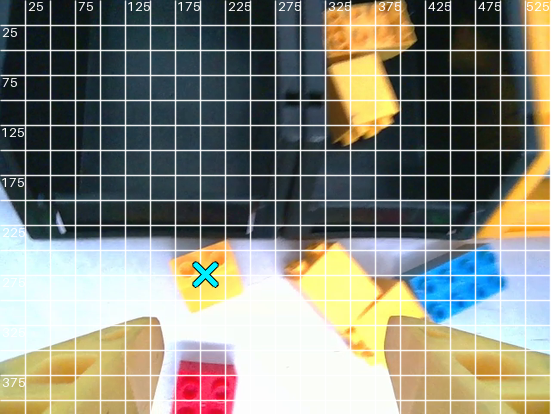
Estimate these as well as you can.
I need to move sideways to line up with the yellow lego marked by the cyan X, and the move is 34 millimeters to the left.
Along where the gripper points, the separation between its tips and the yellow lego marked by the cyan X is 73 millimeters.
